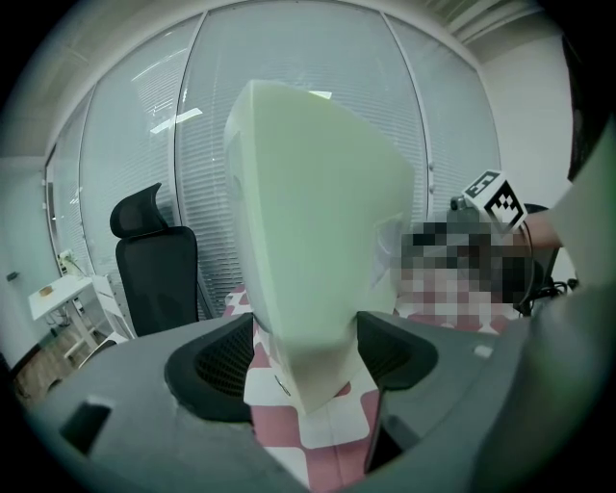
**Question:** Give me the range from the camera to the spot at (x=192, y=298).
**Answer:** The camera is 39.4 centimetres from the spot at (x=192, y=298).

**Question:** For the spot at (x=365, y=324) and the spot at (x=188, y=298), whose distance to the camera is larger?
**Answer:** It's the spot at (x=188, y=298).

**Question:** The spot at (x=192, y=298) from the spot at (x=422, y=204), distance?
**Answer:** Looks like 100.7 centimetres.

**Question:** Compute the depth of the spot at (x=209, y=148) in camera coordinates.
**Answer:** It's 42.8 centimetres away.

**Question:** Find the distance between the spot at (x=422, y=204) and the camera.
**Answer:** I'd estimate 57.1 centimetres.

**Question:** Find the distance between the spot at (x=182, y=253) and the spot at (x=198, y=141).
**Answer:** About 43.1 centimetres, straight-line.

**Question:** Can you tell how far the spot at (x=198, y=141) is from the camera?
**Answer:** The spot at (x=198, y=141) sits about 41.0 centimetres away.

**Question:** For this image, determine the depth of the spot at (x=182, y=253).
**Answer:** Somewhere near 38.8 centimetres.

